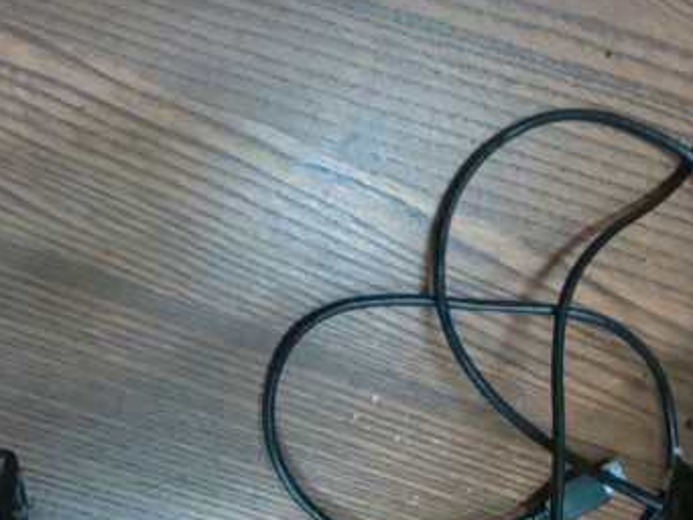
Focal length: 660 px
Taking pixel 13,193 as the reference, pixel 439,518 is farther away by 4.3 centimeters.
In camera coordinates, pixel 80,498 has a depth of 25.0 centimeters.
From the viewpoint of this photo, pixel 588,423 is 29.4 centimeters away.
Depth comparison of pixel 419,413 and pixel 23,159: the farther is pixel 419,413.
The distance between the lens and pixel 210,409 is 25.8 centimeters.
